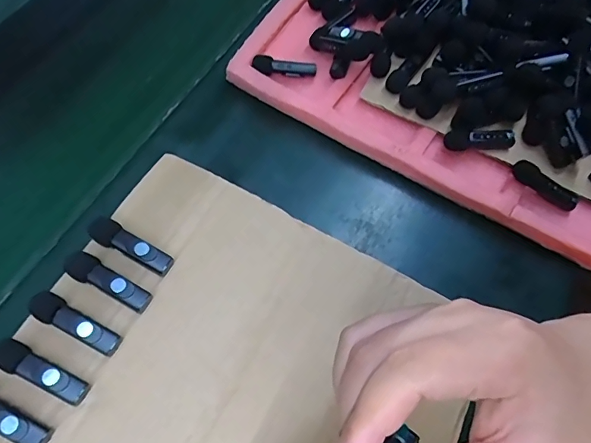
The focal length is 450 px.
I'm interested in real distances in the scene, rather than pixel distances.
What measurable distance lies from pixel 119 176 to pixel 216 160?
3.66 inches

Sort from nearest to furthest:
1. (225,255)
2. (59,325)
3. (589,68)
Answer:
(59,325) < (225,255) < (589,68)

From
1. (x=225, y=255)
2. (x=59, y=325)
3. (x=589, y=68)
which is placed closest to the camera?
(x=59, y=325)

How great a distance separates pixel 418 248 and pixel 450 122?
125 millimetres

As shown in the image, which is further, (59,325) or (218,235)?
(218,235)

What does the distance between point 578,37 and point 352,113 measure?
8.48 inches

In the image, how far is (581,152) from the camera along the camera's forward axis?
0.41m

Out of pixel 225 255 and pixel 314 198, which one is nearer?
pixel 225 255

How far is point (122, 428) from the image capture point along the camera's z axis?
0.29 metres

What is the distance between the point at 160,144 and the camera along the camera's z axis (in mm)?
443

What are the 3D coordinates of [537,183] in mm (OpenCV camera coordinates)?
(220, -35, 412)

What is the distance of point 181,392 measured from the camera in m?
0.31

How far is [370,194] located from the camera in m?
0.43

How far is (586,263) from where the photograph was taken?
0.40 metres

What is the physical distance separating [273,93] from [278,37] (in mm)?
77

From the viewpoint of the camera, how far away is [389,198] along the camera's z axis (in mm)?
429

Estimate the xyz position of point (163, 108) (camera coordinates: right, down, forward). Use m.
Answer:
(-0.135, -0.115, 0.463)

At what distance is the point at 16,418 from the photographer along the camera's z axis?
0.28 metres

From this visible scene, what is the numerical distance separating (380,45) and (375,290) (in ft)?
0.80

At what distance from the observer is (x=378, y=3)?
483 mm

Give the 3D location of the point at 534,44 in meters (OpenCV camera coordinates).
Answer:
(0.221, -0.164, 0.419)

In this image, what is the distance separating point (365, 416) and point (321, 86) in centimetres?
35.8

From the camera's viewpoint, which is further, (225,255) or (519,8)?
(519,8)
